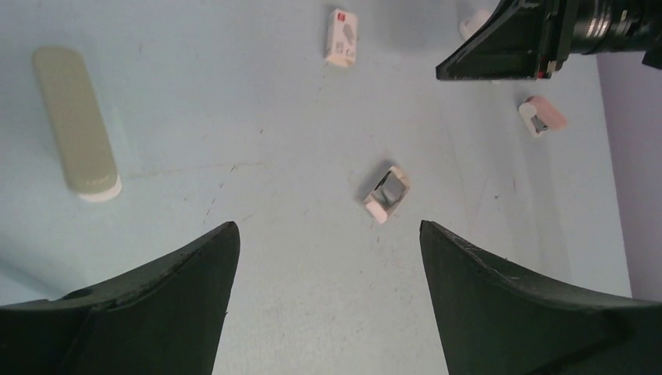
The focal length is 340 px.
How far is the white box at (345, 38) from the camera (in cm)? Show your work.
Physical size ≈ 3.3 cm
Endpoints: (327, 37), (357, 39)
Apparent size = sqrt((357 - 327)^2 + (39 - 37)^2) = 30 px
Distance = focal length * physical size / apparent size = 340 * 3.3 / 30 = 37.4 cm
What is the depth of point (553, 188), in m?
0.553
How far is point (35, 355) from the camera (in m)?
0.052
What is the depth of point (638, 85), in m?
0.652
